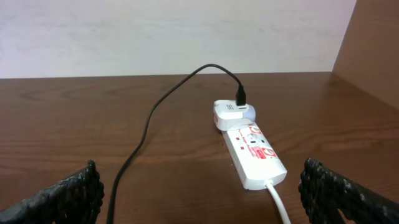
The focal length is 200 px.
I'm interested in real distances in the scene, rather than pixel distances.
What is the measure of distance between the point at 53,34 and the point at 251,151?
1.794 feet

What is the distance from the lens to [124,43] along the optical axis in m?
0.539

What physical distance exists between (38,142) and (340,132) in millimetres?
549

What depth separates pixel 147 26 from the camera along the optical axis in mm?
528

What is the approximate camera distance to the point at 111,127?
0.379 meters

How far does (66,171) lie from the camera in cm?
29.0

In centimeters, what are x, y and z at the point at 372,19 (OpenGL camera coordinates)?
(45.0, 23.6, -51.6)

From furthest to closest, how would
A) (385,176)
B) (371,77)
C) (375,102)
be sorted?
1. (371,77)
2. (375,102)
3. (385,176)

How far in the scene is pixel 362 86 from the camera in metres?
0.558

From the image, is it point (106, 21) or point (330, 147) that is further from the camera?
point (106, 21)

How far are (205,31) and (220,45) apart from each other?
0.189 ft

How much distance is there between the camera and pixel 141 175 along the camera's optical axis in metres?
0.289

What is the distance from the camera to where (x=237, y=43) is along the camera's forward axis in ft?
1.917

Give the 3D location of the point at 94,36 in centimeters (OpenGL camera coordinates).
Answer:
(-26.4, 19.1, -51.7)

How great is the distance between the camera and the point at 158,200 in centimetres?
25.6

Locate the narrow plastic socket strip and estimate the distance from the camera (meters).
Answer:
(255,156), 0.286 meters

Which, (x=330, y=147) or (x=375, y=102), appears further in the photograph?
(x=375, y=102)

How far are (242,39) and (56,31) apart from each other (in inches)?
19.08
